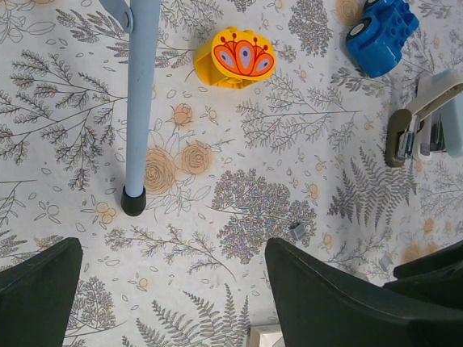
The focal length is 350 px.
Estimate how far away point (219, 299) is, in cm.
32.3
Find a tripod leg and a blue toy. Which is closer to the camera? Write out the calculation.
Tripod leg: pixel (139, 105), depth ≈ 18.7 cm
Blue toy: pixel (381, 32), depth ≈ 34.8 cm
Comparison: 18.7 < 34.8
Closer: tripod leg
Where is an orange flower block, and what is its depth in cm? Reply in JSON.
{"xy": [236, 56], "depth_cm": 28.4}
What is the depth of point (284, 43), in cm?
34.2
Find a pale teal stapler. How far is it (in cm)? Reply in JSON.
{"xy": [438, 121], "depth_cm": 40.4}
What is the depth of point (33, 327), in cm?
9.8
